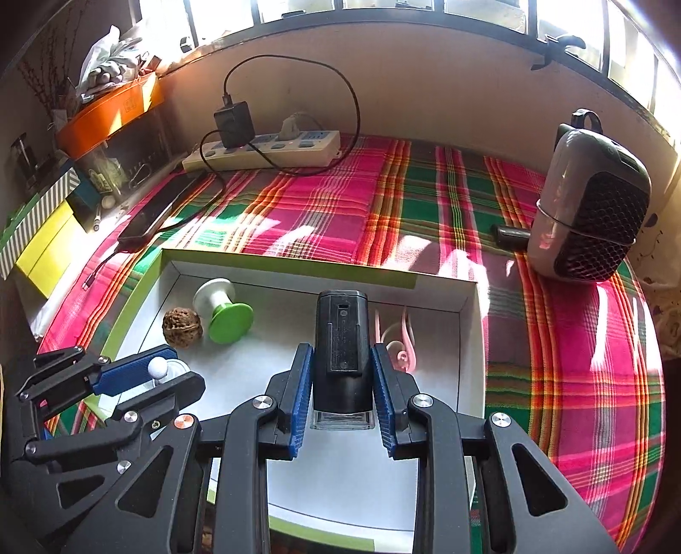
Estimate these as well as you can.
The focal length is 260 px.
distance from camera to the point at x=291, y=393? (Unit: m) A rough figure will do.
0.08 m
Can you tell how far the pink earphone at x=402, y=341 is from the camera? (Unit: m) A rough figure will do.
0.14 m
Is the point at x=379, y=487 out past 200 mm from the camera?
no
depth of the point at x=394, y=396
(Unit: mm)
81 mm
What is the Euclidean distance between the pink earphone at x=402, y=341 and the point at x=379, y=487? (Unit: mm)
84 mm
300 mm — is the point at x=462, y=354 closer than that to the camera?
yes
